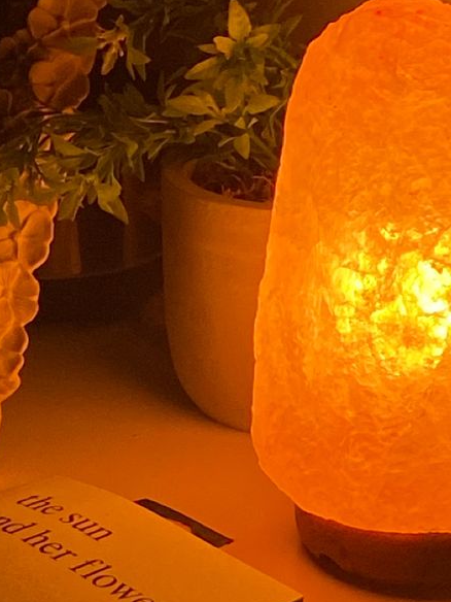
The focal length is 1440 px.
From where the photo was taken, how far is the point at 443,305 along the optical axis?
698mm

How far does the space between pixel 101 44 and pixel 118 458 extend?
263 mm

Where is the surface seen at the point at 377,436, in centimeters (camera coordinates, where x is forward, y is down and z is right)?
(72, 7, 8)

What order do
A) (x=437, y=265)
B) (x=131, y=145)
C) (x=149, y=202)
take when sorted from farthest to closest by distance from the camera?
(x=149, y=202), (x=131, y=145), (x=437, y=265)

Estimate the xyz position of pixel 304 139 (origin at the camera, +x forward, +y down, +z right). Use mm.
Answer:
(722, -81, 40)

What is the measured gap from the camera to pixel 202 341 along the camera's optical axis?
94 centimetres

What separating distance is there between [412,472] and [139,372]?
0.38 meters

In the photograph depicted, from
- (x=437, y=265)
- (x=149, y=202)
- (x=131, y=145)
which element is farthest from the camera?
(x=149, y=202)

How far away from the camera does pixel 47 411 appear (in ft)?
3.28

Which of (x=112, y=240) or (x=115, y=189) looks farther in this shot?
(x=112, y=240)

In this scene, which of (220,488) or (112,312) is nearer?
(220,488)

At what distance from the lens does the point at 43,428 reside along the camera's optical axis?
97 centimetres

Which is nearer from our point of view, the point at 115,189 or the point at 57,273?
the point at 115,189

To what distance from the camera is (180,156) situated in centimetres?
97

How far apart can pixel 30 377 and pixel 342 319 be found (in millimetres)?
397

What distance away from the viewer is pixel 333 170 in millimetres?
708

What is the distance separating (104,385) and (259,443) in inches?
11.2

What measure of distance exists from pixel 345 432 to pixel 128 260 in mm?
434

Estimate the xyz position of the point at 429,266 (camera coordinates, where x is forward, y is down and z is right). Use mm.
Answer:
(692, -17, 99)

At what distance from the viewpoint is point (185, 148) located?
0.97 m

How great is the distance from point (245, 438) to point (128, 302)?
0.80 feet

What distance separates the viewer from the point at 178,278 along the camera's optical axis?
3.12ft

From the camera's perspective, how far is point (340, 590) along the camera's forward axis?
0.76 metres
